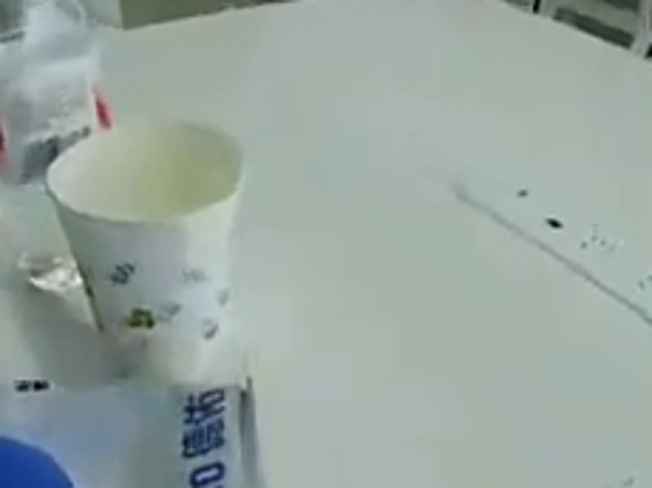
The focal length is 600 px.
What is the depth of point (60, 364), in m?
0.241
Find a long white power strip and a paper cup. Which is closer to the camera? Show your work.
Long white power strip: pixel (585, 245), depth ≈ 30.2 cm
Paper cup: pixel (148, 188), depth ≈ 22.7 cm
Compare the depths: 22.7 < 30.2
Closer to the camera: paper cup
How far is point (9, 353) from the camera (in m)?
0.247
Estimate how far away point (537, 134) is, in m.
0.412
